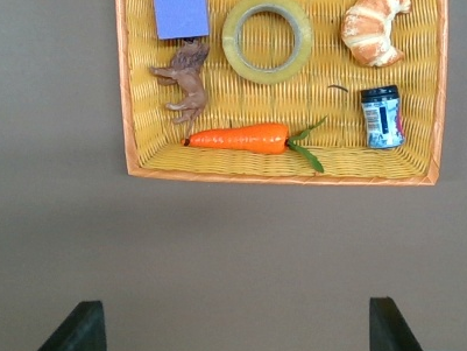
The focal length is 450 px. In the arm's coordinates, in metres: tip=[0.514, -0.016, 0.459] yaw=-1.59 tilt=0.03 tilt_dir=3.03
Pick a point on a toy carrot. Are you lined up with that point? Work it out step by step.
Toy carrot: pixel (261, 139)
Spot straight below the gripper: (257, 140)
Offset right in the image: about 0.006 m
Offset up in the image: about 0.002 m
Image right, in the arm's axes = (cos(yaw), sin(yaw)) = (cos(-1.59), sin(-1.59)) = (-0.019, -1.000)
Image up, in the arm's axes = (-sin(yaw), cos(yaw)) = (1.000, -0.019)
Move = offset right * image right + offset up * image up = 0.006 * (-0.019, -1.000) + 0.002 * (1.000, -0.019) = (0.002, -0.006) m
Target = tip + move = (0.514, -0.016) + (0.002, -0.006) = (0.516, -0.022) m
Distance to move = sqrt(0.002^2 + (-0.006)^2) = 0.006 m
Lined up (within 0.02 m)? 0.006 < 0.02, so yes
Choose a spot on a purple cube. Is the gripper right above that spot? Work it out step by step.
Purple cube: pixel (181, 12)
Spot straight below the gripper: (257, 140)
Offset right in the image: about -0.085 m
Offset up in the image: about 0.158 m
Image right, in the arm's axes = (cos(yaw), sin(yaw)) = (cos(-1.59), sin(-1.59)) = (-0.019, -1.000)
Image up, in the arm's axes = (-sin(yaw), cos(yaw)) = (1.000, -0.019)
Move = offset right * image right + offset up * image up = -0.085 * (-0.019, -1.000) + 0.158 * (1.000, -0.019) = (0.160, 0.082) m
Target = tip + move = (0.514, -0.016) + (0.160, 0.082) = (0.674, 0.066) m
Distance to move = sqrt(0.160^2 + 0.082^2) = 0.180 m
Lined up (within 0.02 m)? 0.180 >= 0.02, so no
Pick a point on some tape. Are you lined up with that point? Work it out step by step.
Tape: pixel (277, 2)
Spot straight below the gripper: (257, 140)
Offset right in the image: about 0.029 m
Offset up in the image: about 0.171 m
Image right, in the arm's axes = (cos(yaw), sin(yaw)) = (cos(-1.59), sin(-1.59)) = (-0.019, -1.000)
Image up, in the arm's axes = (-sin(yaw), cos(yaw)) = (1.000, -0.019)
Move = offset right * image right + offset up * image up = 0.029 * (-0.019, -1.000) + 0.171 * (1.000, -0.019) = (0.170, -0.032) m
Target = tip + move = (0.514, -0.016) + (0.170, -0.032) = (0.684, -0.048) m
Distance to move = sqrt(0.170^2 + (-0.032)^2) = 0.173 m
Lined up (within 0.02 m)? 0.173 >= 0.02, so no
